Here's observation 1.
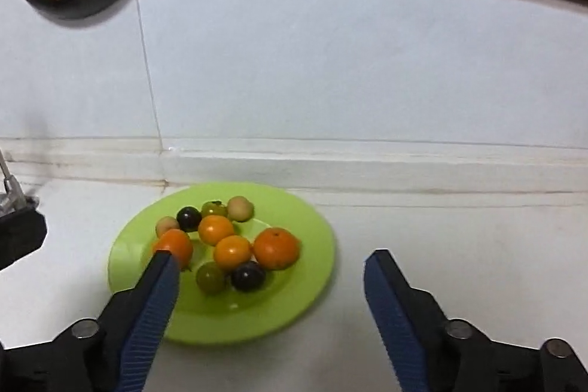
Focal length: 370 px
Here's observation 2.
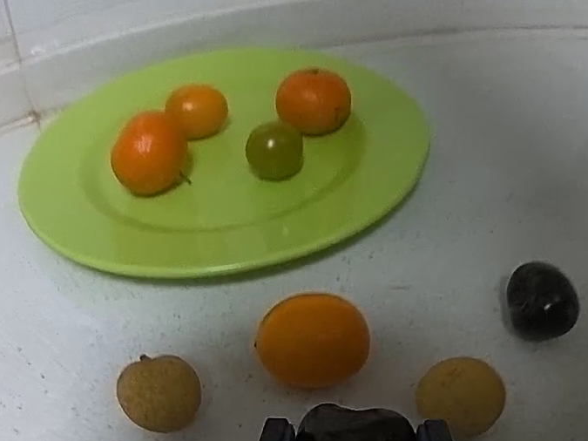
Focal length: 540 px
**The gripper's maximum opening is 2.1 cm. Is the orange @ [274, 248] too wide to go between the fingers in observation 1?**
Yep

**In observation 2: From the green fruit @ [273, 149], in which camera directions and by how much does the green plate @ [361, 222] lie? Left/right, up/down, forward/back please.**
Right by 4 cm; down by 4 cm; back by 3 cm

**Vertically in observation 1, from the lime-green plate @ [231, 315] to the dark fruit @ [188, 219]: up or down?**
Up

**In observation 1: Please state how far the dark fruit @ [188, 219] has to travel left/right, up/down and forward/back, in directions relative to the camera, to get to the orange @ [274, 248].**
Right by 9 cm; down by 2 cm; back by 5 cm

